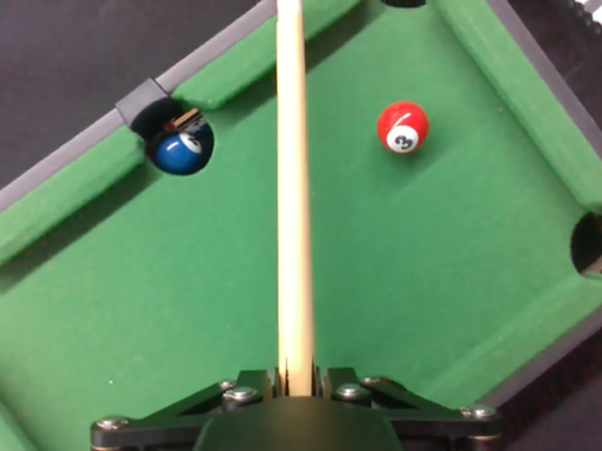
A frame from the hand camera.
Query: What is the range offset of the dark blue ball located at [179, 147] behind the pale wooden cue stick located at [294, 188]?
Result: About 105 millimeters.
Query: Work out how far the spot at [557, 391] is from the camera's viewpoint.
Result: About 353 millimeters.
Query: Quick one: depth of the pool ball located at [403, 127]?
Result: About 273 millimeters.
Query: I'd like the distance from the camera to the spot at [522, 267].
Result: About 298 millimeters.
Query: I'm wondering how far the pale wooden cue stick located at [294, 188] is from the dark blue ball located at [179, 147].
Result: About 125 millimeters.
Query: what depth is the mini pool table located at [116, 288] at
Result: About 292 millimeters.
Query: Work out which of the spot at [92, 39] and the spot at [16, 366] is closer to the camera.
Result: The spot at [16, 366].
Query: At what distance from the camera does the spot at [133, 147] appear?
Result: About 278 millimeters.
